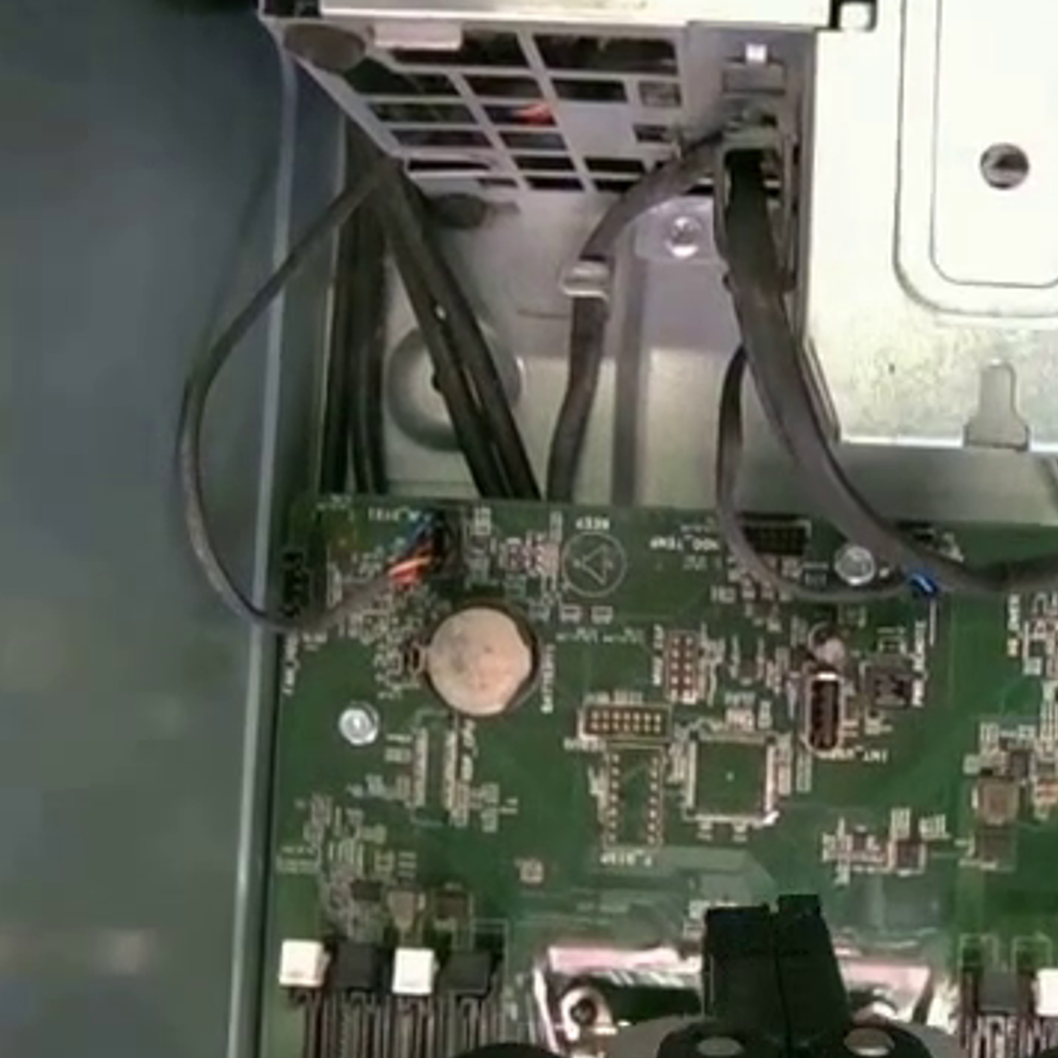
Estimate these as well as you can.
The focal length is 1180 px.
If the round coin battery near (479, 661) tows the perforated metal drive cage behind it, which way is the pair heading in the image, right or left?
left
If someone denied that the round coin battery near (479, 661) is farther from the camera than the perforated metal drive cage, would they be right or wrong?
wrong
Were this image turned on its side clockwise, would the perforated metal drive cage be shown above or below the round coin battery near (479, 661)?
below
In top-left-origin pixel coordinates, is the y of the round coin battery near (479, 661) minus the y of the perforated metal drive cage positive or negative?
positive
